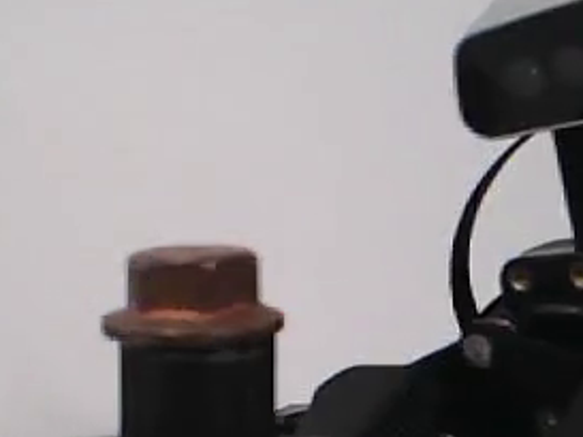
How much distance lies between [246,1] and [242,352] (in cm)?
74.0

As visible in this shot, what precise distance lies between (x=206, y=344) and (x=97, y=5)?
0.812 meters

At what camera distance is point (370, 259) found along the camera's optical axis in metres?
0.795

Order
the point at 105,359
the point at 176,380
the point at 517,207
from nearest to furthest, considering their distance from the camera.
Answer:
the point at 176,380
the point at 517,207
the point at 105,359

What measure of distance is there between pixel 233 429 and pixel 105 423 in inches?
32.48

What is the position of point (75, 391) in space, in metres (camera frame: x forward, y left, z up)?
(0.915, 0.190, -0.153)

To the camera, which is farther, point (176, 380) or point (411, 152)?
point (411, 152)

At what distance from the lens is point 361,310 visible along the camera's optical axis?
80.0 cm

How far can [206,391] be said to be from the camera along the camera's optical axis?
0.108 metres

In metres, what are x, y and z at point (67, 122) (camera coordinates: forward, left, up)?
(0.901, 0.194, 0.084)

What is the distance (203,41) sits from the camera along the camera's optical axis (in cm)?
84.2

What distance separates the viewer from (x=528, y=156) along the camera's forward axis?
74.4 cm

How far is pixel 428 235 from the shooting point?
77.5 centimetres

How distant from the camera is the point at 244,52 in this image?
2.716ft

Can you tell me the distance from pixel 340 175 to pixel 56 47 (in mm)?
285

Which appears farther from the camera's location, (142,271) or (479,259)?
(479,259)

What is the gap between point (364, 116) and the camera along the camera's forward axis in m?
0.790
